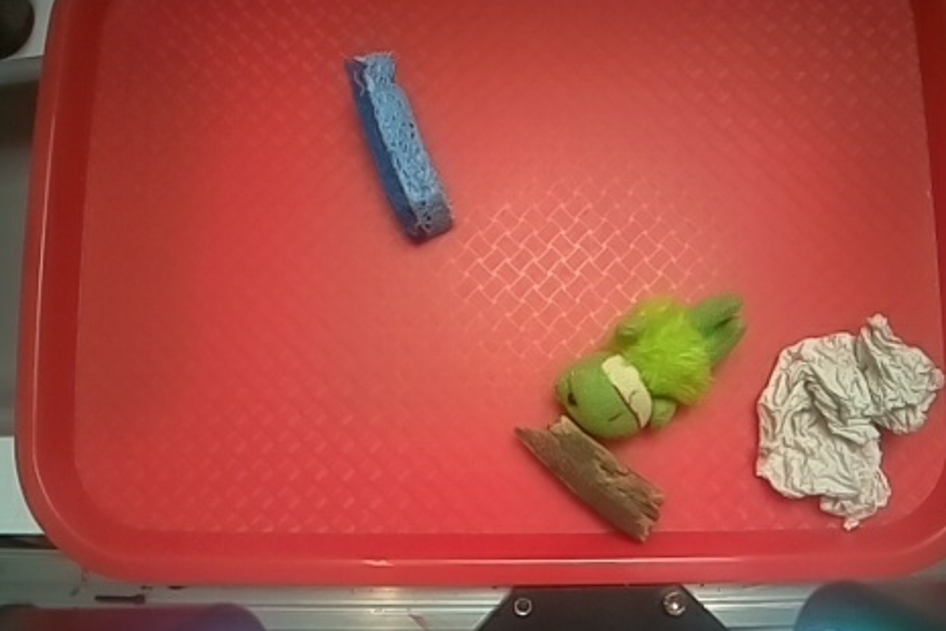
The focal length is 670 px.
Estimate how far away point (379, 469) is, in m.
0.281
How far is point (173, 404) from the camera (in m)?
0.284
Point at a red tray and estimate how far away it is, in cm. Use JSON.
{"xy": [84, 491], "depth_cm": 28.1}
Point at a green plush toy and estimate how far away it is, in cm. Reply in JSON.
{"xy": [649, 365], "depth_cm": 24.8}
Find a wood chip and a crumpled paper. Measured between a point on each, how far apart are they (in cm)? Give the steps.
Wood chip: pixel (590, 477), depth ≈ 26.6 cm
Crumpled paper: pixel (839, 412), depth ≈ 26.7 cm
Difference across the image ≈ 10.4 cm
Depth difference = 26.7 - 26.6 = 0.1 cm
Distance = √(difference across the image² + depth difference²) = √(10.4² + 0.1²) = 10.4 cm
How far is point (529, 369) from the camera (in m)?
0.282
